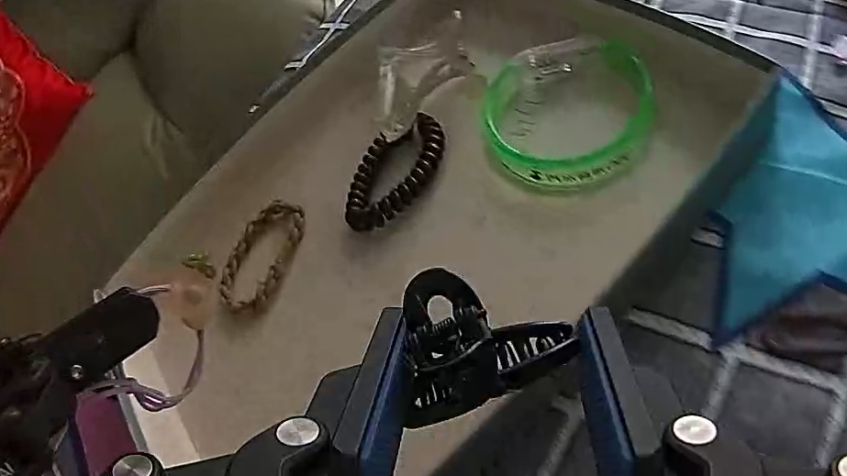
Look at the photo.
Say the depth of the red cushion @ (26, 110). Answer: 66.9cm
How far does the black elastic @ (362, 214) extend at its longest? Answer: 6.3cm
Camera distance of the black elastic @ (362, 214)? Answer: 24.5cm
